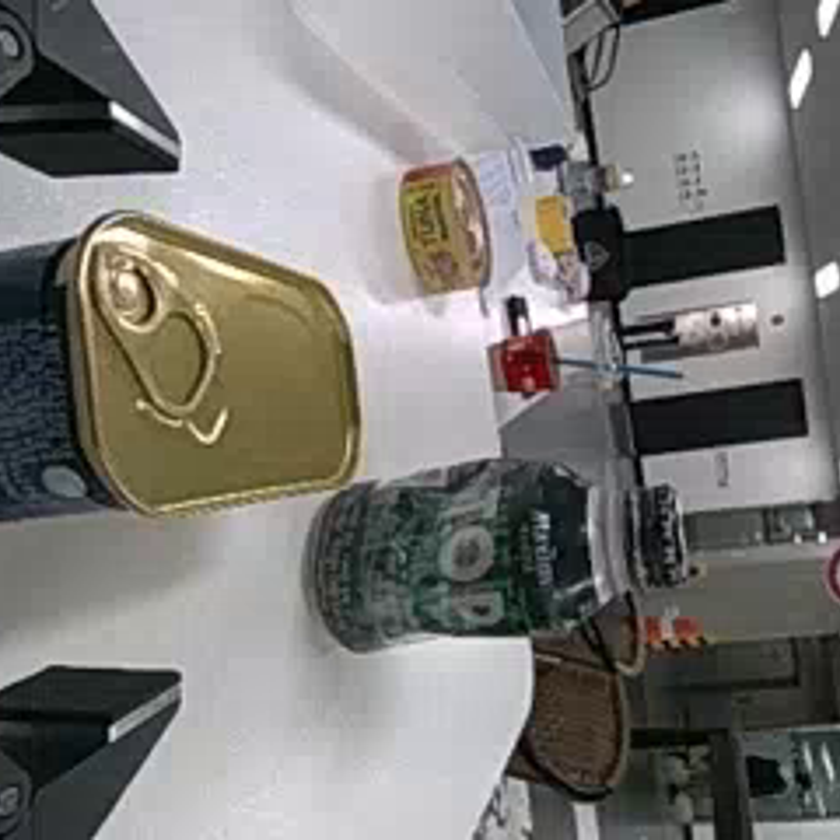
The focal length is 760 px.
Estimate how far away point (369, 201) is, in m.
0.384
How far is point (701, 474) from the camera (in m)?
9.447
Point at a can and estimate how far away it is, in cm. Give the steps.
Pixel: (127, 362)
Opposite edges: (120, 214), (132, 508)
Apparent size = √((132 - 120)² + (508 - 214)²) = 294 px
Actual size ≈ 5.2 cm
Depth = focal length · actual size / apparent size = 760 · 5.2 / 294 = 13.4 cm
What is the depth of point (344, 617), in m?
0.267
